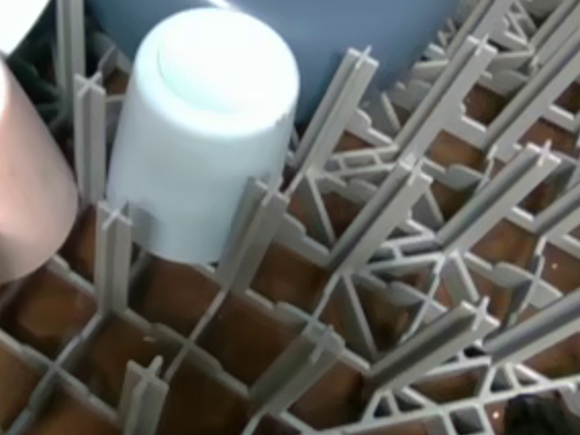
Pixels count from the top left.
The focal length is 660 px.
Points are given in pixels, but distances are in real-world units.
The straight-line distance between the point at (389, 327) and the point at (423, 372) is 41 mm.
The photo places the point at (454, 423) at a depth of 293 mm.
Along the camera's viewing axis, the point at (164, 327) is 266 mm out.
distance from the point at (511, 86) to the point at (56, 293) is roughly 263 mm
The z-distance from the camera to the point at (389, 327) is 303 mm.
Seen from the camera, the point at (423, 372) lies at a depth of 265 mm.
Of the pair the point at (511, 86) and the point at (56, 293), the one farther out is the point at (511, 86).
